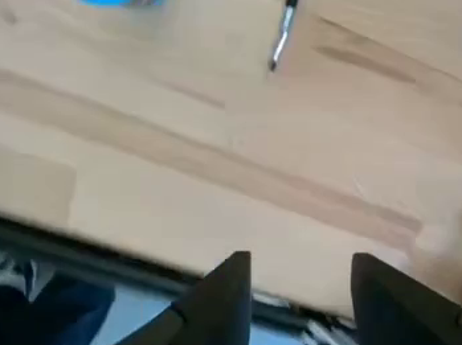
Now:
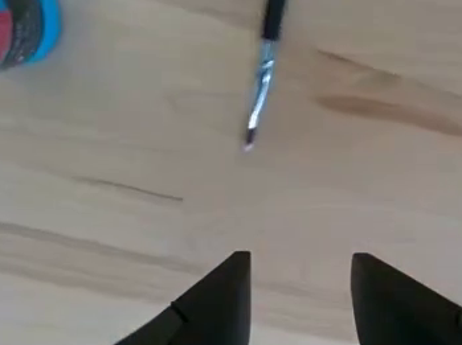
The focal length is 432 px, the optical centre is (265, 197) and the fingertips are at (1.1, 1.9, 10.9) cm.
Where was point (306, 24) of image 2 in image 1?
[314, 0]
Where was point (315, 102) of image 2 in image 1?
[314, 49]
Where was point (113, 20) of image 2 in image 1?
out of view
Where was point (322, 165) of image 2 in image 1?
[316, 92]
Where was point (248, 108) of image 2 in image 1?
[273, 48]
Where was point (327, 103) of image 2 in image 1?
[321, 51]
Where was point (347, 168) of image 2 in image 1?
[332, 96]
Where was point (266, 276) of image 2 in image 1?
[274, 167]
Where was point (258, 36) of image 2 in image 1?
[284, 3]
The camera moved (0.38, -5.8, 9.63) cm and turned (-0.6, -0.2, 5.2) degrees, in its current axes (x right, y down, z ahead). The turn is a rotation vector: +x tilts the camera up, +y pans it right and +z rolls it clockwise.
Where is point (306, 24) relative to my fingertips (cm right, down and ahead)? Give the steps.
Match in image 1: (314, 0)
Lens distortion: small, but the parallax is too slight for a reliable depth
Depth ≈ 14.6 cm
Right of the camera = (x - centre x) * depth / focal length = (306 - 265) * 14.6 / 432 = 1.4 cm
Down from the camera = (y - centre y) * depth / focal length = (24 - 197) * 14.6 / 432 = -5.8 cm
Offset = (right, down, depth) - fingertips = (1.4, -5.8, 14.6) - (1.1, 1.9, 10.9) = (0.3, -7.7, 3.7) cm
Between the fingers? no
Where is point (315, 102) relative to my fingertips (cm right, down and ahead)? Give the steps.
Match in image 1: (314, 49)
Lens distortion: small
Corrected for the turn = (314, 49) rotated by (0.6, 0.2, -5.2) degrees = (302, 40)
Shift in y = 40 - 102 = -62 px
Pixels from centre = 40 - 197 = -157 px
Depth = (focal length * move down - pixels from centre * move ahead) / shift = (432 * (-5.8) - (-157) * 9.63) / (-62) = (-2505.6 - (-1511.91)) / (-62) = -993.69 / (-62) = 16.0 cm
Right of the camera = (x - centre x) * depth / focal length = (315 - 265) * 16.0 / 432 = 1.9 cm
Down from the camera = (y - centre y) * depth / focal length = (102 - 197) * 16.0 / 432 = -3.5 cm
Offset = (right, down, depth) - fingertips = (1.9, -3.5, 16.0) - (1.1, 1.9, 10.9) = (0.8, -5.4, 5.1) cm
Between the fingers? no
